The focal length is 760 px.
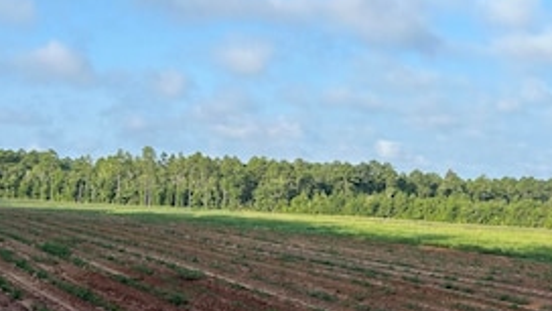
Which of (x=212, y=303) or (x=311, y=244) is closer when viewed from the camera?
(x=212, y=303)

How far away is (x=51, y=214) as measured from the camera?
226 feet

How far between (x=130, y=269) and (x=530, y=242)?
3410cm

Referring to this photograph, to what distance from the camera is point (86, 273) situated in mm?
22590

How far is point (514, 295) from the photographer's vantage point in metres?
23.1

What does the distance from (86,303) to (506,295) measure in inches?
501

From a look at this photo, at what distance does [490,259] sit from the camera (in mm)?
38925

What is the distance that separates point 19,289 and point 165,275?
587cm

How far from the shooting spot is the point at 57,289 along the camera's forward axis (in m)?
18.9

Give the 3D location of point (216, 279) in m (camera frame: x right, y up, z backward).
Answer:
(-1.88, -3.84, -23.41)

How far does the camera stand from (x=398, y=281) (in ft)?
84.0

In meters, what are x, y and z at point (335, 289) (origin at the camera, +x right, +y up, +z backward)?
(1.73, -3.94, -22.37)

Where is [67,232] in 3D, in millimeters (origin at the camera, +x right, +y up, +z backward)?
(-11607, -4304, -41666)

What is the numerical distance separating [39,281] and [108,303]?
13.9 feet

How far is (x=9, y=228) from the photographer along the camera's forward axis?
42.2 meters

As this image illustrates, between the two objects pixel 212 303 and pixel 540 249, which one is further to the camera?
pixel 540 249

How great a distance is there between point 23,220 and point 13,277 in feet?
112

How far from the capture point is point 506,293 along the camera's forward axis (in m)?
23.6

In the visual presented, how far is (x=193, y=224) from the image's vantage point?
6328cm

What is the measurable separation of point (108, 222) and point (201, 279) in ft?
119
